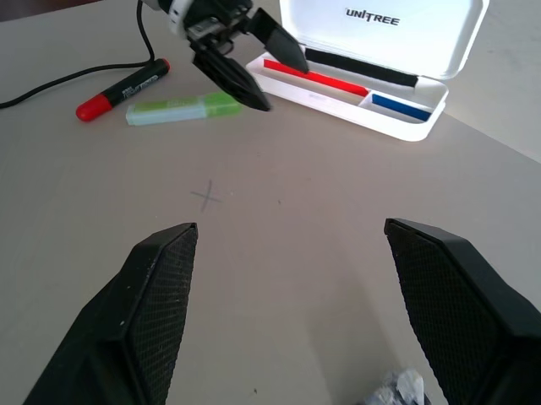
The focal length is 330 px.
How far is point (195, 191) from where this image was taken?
0.257 m

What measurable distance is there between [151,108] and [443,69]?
0.920 ft

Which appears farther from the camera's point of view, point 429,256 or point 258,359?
point 258,359

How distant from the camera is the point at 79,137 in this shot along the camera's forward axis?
12.40 inches

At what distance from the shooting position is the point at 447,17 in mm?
285

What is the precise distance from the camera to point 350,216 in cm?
23.6

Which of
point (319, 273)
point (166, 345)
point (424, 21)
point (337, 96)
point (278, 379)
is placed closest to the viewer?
point (166, 345)

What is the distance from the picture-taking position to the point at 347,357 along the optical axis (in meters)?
0.173

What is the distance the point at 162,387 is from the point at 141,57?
42.9 cm

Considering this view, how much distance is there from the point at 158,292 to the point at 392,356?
0.148 meters

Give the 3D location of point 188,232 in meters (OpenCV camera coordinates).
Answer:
(-0.023, 0.009, 0.096)

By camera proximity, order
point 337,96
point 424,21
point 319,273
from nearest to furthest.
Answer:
1. point 319,273
2. point 424,21
3. point 337,96

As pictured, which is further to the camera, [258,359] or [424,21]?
[424,21]

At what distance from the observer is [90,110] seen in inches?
12.78

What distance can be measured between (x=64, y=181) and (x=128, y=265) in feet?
0.810

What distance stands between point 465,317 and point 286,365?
0.127m

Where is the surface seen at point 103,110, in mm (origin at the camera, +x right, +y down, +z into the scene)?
(-165, -93, 334)

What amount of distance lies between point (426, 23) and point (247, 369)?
0.317 m

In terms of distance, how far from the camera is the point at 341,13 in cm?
33.7

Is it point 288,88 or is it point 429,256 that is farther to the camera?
point 288,88

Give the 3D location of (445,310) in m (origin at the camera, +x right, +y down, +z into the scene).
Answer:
(0.038, 0.023, 0.070)

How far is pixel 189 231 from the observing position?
3.79 inches

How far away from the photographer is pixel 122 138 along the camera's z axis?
311 mm
